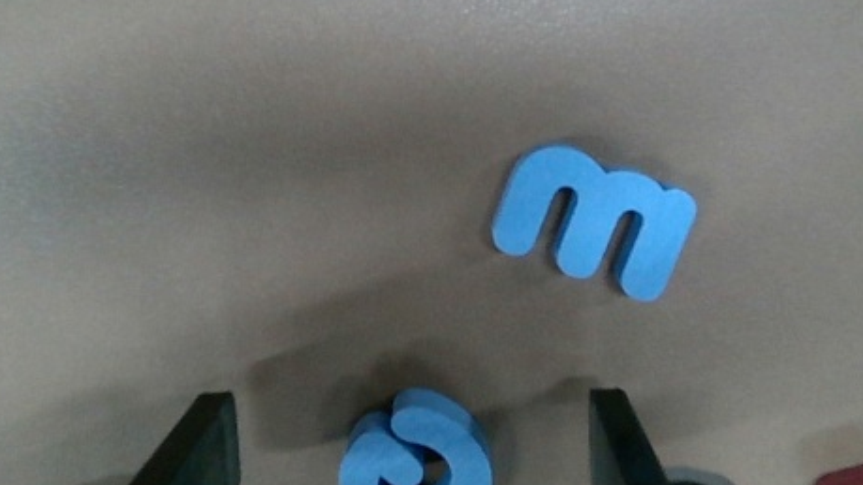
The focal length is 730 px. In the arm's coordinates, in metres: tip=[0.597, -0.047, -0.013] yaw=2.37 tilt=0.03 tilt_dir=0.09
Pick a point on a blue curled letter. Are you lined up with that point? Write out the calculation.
Blue curled letter: at (414, 470)
Where the gripper would land: (412, 412)
Error right in the image: about 0.001 m
Error up in the image: about -0.006 m
Image right, in the arm's axes = (cos(yaw), sin(yaw)) = (cos(2.37), sin(2.37)) = (-0.717, 0.697)
Image up, in the arm's axes = (-sin(yaw), cos(yaw)) = (-0.697, -0.717)
Move = error right * image right + error up * image up = 0.001 * (-0.717, 0.697) + (-0.006) * (-0.697, -0.717) = (0.003, 0.005) m
Goal = tip + move = (0.597, -0.047) + (0.003, 0.005) = (0.600, -0.042) m
Length of the move = sqrt(0.003^2 + 0.005^2) = 0.006 m
Lined up (within 0.02 m)? 0.006 < 0.02, so yes
